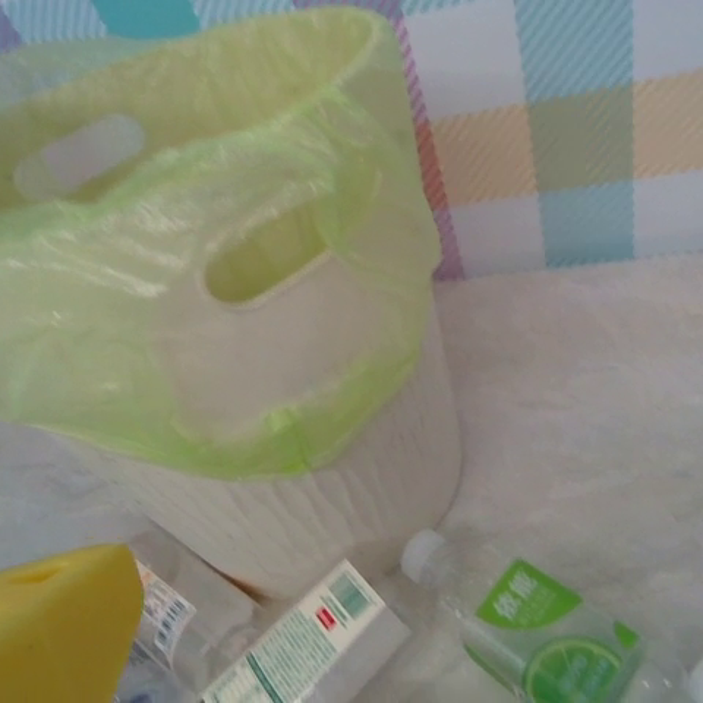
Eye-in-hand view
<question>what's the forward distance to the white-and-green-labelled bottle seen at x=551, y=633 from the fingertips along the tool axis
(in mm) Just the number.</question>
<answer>126</answer>
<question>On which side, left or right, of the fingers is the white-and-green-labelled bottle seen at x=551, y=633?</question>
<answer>right</answer>
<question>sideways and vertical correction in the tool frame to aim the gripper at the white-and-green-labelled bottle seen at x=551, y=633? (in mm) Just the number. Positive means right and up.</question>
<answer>66, -178</answer>
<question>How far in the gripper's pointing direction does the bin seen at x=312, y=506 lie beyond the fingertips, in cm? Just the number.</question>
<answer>17.0</answer>
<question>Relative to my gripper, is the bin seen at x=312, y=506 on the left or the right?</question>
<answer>left</answer>
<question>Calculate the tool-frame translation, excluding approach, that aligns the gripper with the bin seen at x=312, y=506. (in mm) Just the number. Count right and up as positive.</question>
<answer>-57, -135</answer>
